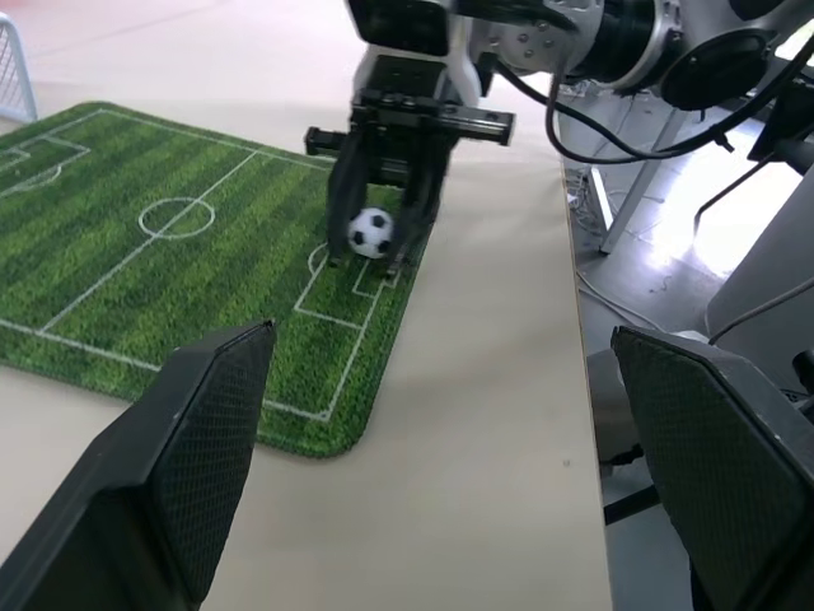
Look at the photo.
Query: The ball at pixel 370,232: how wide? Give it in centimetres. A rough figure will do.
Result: 2cm
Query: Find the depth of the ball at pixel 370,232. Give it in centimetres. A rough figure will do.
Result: 21cm
